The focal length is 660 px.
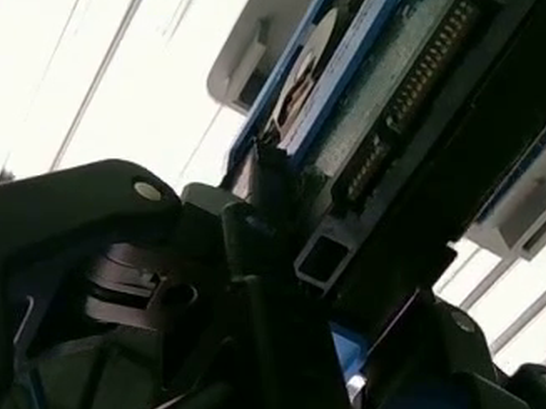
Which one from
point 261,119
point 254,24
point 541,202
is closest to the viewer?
point 261,119

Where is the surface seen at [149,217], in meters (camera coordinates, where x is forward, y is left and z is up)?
(0.107, 0.020, -0.002)

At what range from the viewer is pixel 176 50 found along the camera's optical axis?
34.5cm

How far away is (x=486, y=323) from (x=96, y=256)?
0.365 m

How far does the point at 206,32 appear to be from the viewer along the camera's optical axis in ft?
1.117

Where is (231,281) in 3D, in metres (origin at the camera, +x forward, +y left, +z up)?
(0.102, 0.006, -0.012)

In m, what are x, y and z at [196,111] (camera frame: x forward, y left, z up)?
(0.360, 0.041, 0.050)

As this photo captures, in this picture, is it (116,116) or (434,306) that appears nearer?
(434,306)

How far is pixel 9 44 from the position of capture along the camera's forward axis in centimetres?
34.5

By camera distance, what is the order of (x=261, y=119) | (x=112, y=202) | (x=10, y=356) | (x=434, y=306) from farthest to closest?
(x=261, y=119)
(x=434, y=306)
(x=112, y=202)
(x=10, y=356)

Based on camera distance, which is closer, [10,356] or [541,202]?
[10,356]

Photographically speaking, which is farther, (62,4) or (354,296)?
(62,4)

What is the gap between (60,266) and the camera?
0.095m

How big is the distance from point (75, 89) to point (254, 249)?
27.5 cm

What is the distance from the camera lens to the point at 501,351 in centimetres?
43.4

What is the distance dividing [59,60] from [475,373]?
29.6cm

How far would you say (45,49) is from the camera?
34.6 centimetres

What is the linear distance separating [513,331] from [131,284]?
37.1 cm

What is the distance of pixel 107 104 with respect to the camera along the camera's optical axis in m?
0.360

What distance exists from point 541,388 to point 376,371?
31 millimetres

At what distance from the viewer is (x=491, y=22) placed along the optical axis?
10.7cm

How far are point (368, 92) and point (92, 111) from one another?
259mm

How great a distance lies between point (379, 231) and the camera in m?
0.118
